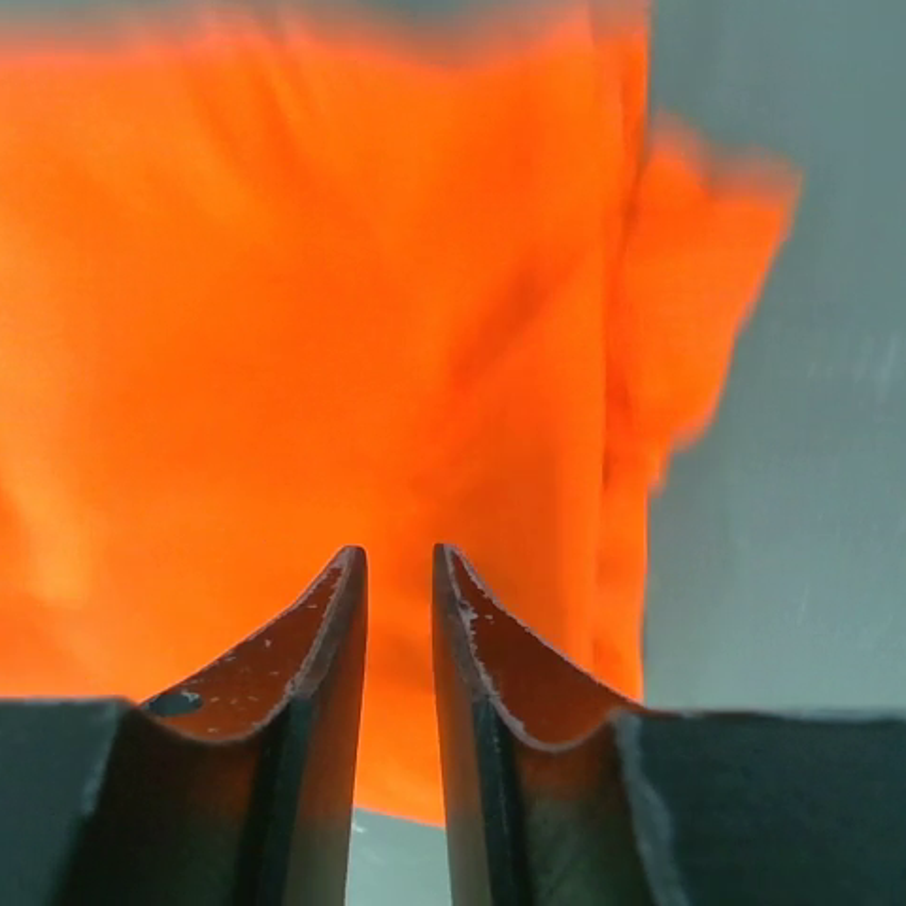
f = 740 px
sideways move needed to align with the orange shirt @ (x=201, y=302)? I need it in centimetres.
Probably 5.3 cm left.

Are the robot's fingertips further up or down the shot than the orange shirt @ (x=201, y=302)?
The robot's fingertips are further down in the shot.

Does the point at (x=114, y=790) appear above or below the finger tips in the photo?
In the photo, the point at (x=114, y=790) is below the finger tips.

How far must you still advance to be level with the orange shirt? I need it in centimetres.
The orange shirt is 7.6 cm ahead.

